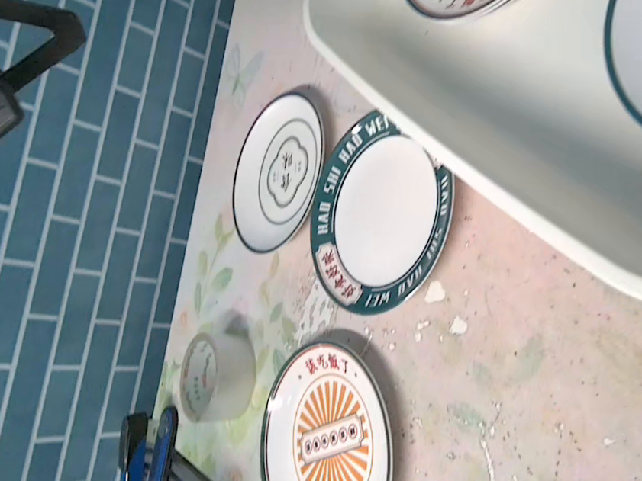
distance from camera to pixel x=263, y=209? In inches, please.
25.0 in
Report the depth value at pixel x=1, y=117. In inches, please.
8.1 in
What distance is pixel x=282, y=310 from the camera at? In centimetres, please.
58.2 cm
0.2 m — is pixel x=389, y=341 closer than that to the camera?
No
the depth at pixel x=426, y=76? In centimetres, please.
44.5 cm
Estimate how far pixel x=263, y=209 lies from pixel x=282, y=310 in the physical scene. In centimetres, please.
12.3 cm
